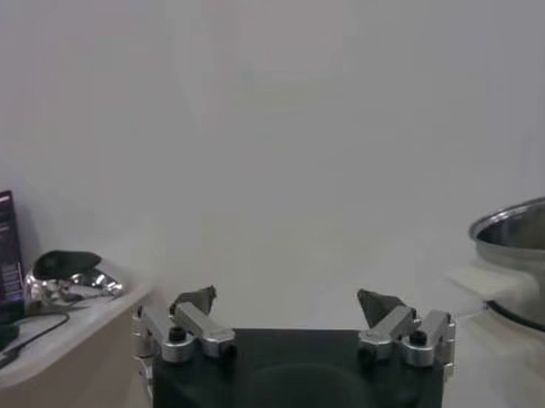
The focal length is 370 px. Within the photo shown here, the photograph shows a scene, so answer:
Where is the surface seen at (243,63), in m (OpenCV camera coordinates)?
(-0.056, -0.272, 0.713)

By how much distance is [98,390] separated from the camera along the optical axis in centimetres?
77.7

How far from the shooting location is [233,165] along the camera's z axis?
72.2 centimetres

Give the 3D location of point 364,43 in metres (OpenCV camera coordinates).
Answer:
(0.172, -0.299, 0.685)

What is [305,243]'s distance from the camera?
0.712 meters

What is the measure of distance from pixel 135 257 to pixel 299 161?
0.388 metres

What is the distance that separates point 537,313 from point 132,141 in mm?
706

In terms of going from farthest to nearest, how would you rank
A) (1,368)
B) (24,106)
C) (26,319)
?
(24,106), (26,319), (1,368)

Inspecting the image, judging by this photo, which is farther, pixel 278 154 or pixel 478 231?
pixel 278 154

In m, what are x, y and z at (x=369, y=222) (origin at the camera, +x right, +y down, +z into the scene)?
(0.184, 0.035, 0.696)

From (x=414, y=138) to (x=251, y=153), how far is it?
1.008ft

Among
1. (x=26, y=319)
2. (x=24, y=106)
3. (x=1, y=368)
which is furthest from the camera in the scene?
(x=24, y=106)

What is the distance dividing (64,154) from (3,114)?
0.163 m

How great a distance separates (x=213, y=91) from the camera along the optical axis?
721mm

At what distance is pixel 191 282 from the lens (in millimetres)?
743

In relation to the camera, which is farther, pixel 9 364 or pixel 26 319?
pixel 26 319

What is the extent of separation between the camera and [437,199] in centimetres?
67.7

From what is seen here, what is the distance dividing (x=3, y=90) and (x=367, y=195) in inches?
30.96

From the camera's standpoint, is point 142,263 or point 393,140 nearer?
point 393,140

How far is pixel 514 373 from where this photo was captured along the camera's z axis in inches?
13.67

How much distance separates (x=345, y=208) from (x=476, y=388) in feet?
1.153

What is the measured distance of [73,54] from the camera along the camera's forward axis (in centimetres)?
75.2

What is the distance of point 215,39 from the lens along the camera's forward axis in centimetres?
71.8
